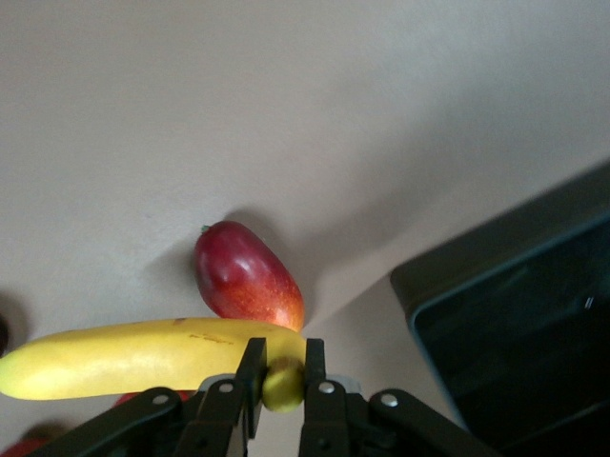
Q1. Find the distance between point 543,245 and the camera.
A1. approximately 233 millimeters

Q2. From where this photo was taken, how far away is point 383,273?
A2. approximately 333 millimeters

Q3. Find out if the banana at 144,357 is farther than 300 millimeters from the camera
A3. no

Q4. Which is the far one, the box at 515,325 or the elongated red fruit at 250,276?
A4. the box

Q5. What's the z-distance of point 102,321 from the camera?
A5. approximately 342 millimeters

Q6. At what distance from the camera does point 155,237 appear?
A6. approximately 326 millimeters

